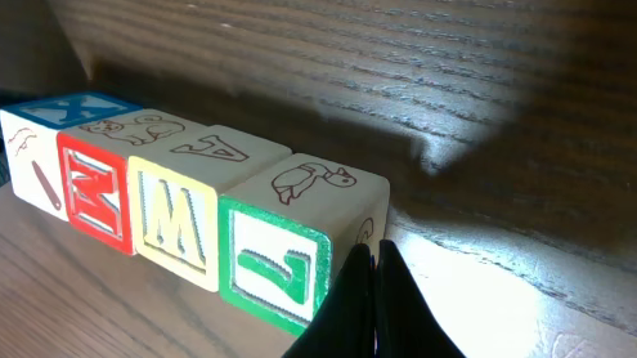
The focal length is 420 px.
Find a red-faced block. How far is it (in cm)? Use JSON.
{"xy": [99, 144], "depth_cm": 10.9}
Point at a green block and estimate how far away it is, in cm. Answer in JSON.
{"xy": [273, 250], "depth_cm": 8.9}
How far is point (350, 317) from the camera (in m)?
0.062
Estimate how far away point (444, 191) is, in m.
0.102
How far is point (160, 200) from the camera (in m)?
0.102
